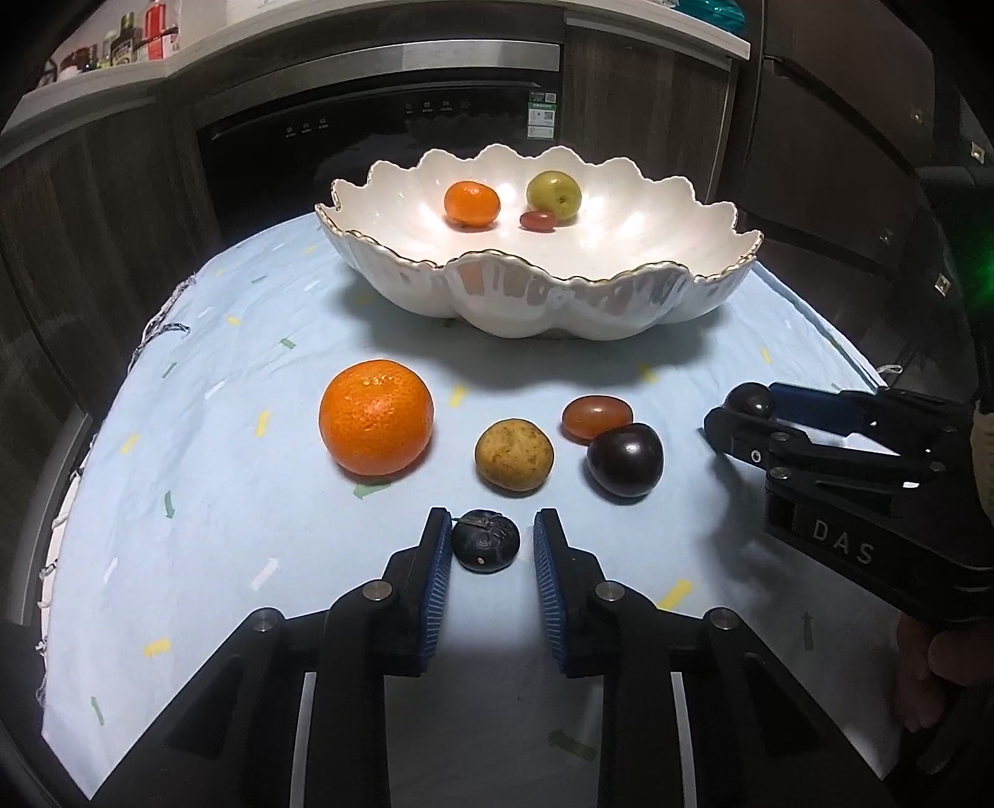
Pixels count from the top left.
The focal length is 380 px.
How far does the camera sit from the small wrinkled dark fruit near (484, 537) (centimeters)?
11.5 centimeters

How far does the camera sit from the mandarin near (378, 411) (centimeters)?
12.6 centimeters

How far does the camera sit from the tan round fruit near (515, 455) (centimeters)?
12.7 centimeters

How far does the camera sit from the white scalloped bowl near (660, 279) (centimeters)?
12.3 centimeters

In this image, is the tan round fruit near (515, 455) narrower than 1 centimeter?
No

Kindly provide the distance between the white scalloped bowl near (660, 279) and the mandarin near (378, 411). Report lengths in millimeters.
112 millimeters

